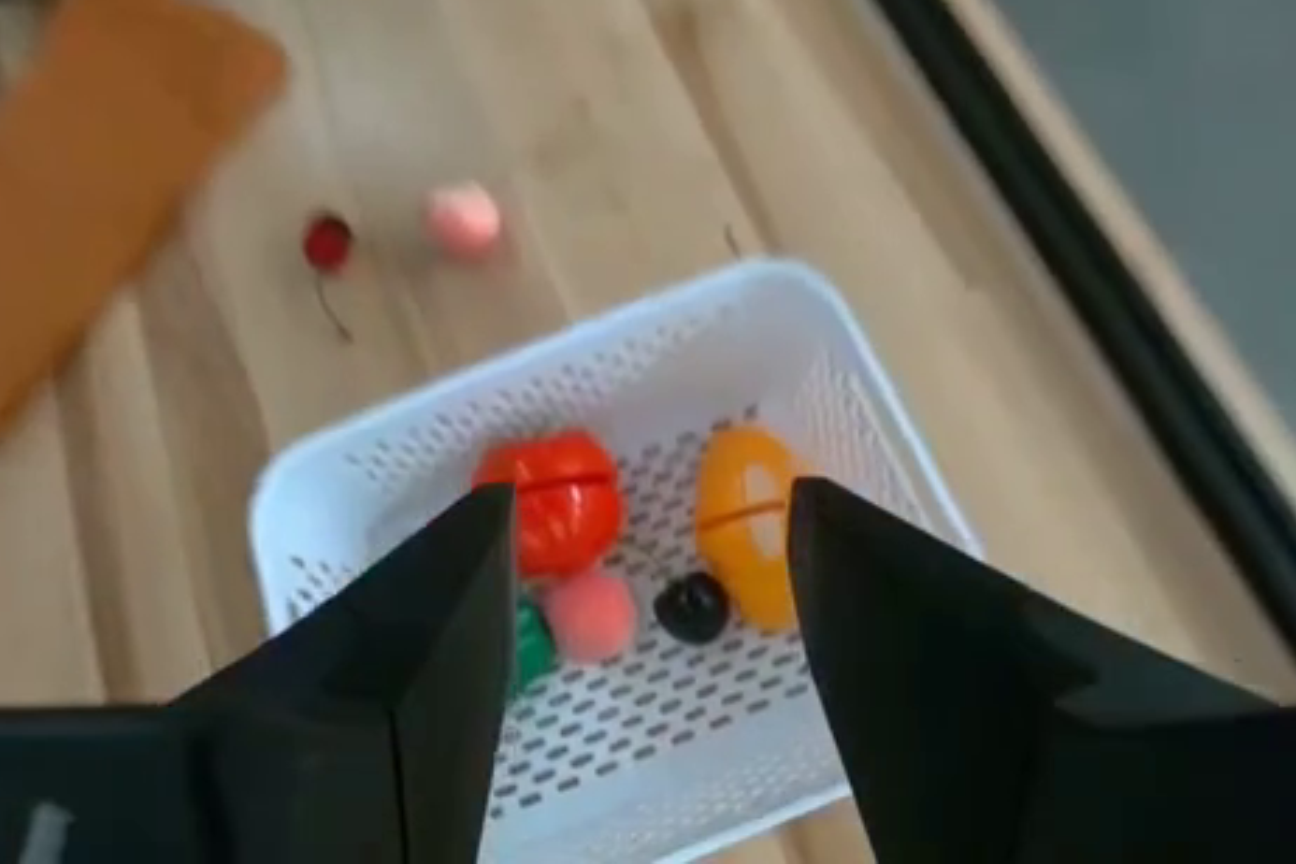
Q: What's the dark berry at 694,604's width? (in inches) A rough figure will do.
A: 1 in
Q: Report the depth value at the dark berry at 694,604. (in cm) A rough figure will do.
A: 32 cm
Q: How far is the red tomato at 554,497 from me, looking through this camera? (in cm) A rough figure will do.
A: 30 cm
